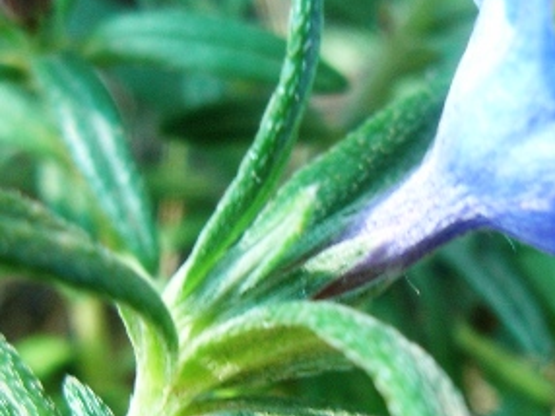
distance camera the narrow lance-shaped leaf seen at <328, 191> Depth: 2 inches.
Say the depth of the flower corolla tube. Close to 2 inches.
